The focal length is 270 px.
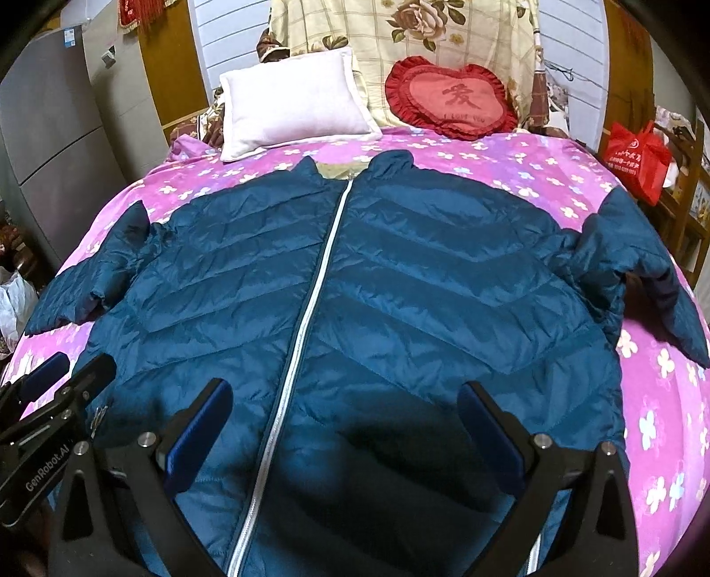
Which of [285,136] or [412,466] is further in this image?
[285,136]

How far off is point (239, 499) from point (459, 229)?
1.025ft

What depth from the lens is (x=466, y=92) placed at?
2.017ft

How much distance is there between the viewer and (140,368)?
0.619ft

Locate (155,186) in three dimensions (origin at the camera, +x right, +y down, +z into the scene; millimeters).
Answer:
(-474, -295, 523)

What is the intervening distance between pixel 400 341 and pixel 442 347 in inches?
1.16

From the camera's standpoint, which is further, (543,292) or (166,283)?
(166,283)

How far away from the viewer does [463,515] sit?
0.334ft

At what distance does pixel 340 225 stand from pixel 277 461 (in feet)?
0.795

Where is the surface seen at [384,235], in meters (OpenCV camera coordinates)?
(0.043, -0.071, 0.276)

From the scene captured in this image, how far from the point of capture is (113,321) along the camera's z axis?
8.74 inches

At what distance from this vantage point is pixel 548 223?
0.827 feet

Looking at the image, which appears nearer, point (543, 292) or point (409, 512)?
point (409, 512)

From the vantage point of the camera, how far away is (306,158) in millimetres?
410

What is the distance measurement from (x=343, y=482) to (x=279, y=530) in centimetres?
4.9

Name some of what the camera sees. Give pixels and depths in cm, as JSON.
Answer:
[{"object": "pink flowered bedsheet", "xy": [555, 178], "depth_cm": 41.9}, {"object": "pale zipper", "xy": [320, 275], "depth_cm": 25.2}, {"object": "red heart cushion", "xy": [457, 100], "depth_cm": 62.4}, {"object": "white pillow", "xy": [293, 102], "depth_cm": 56.0}, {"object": "teal quilted jacket", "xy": [400, 275], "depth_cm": 23.3}]

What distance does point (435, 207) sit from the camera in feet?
0.973

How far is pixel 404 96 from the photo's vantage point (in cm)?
67.8
